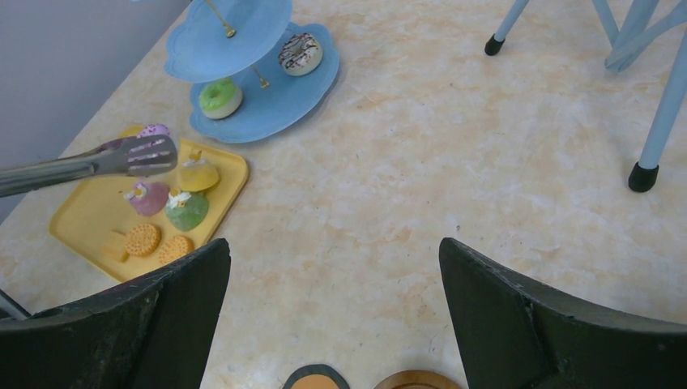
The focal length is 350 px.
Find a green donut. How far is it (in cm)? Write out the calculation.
Location: (218, 92)
Endpoints: (200, 105), (233, 83)
Apparent span = √((233 - 200)² + (105 - 83)²) = 40 px
Real span ≈ 6.2 cm
Depth = focal length × real span / apparent span = 350 × 6.2 / 40 = 54.2 cm
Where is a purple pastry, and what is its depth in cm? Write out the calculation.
Location: (149, 194)
Endpoints: (135, 209), (162, 182)
Apparent span = √((162 - 135)² + (209 - 182)²) = 38 px
Real span ≈ 5.2 cm
Depth = focal length × real span / apparent span = 350 × 5.2 / 38 = 47.9 cm
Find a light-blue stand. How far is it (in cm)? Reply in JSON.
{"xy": [628, 36], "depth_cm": 34.5}
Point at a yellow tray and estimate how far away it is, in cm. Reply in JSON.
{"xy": [94, 212], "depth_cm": 54.7}
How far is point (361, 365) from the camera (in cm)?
33.0
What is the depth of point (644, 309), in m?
0.287
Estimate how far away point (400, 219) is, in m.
0.391
